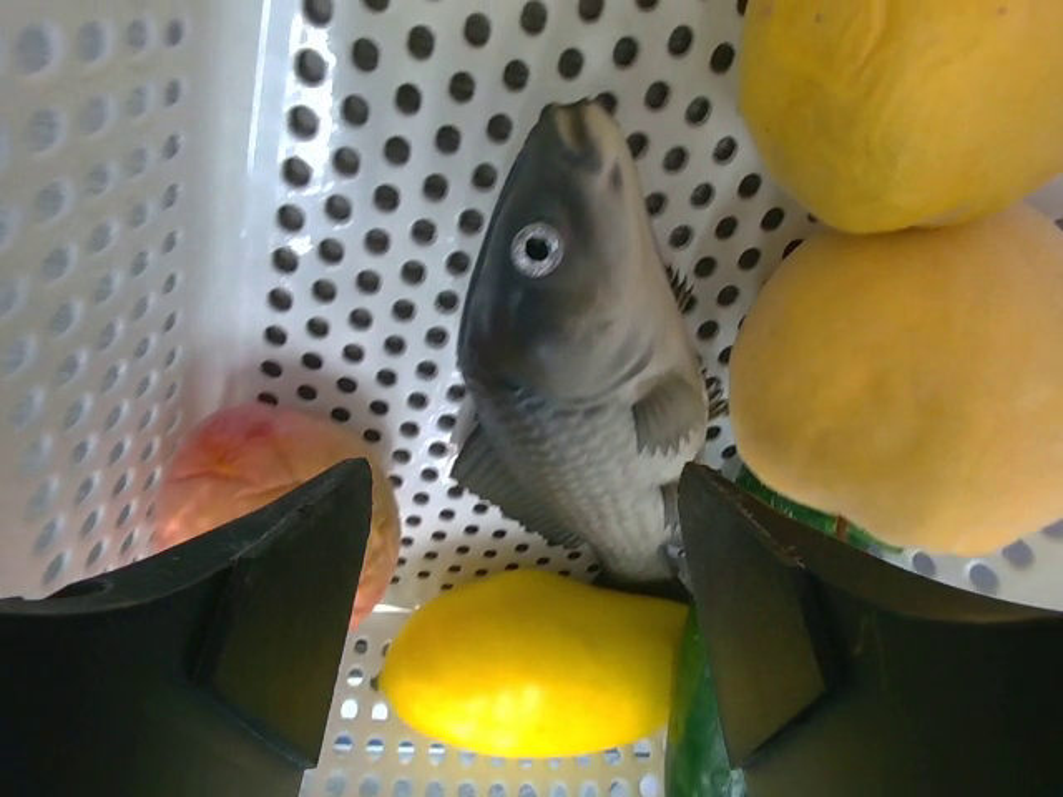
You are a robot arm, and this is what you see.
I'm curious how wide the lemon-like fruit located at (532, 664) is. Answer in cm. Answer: 6.3 cm
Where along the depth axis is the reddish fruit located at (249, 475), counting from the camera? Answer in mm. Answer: 159 mm
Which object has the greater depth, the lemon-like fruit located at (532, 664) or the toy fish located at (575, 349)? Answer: The lemon-like fruit
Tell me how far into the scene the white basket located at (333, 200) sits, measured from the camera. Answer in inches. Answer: 6.2 in
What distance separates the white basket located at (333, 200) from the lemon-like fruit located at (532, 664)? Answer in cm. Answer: 15.6 cm
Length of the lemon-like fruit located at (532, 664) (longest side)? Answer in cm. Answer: 9.9 cm
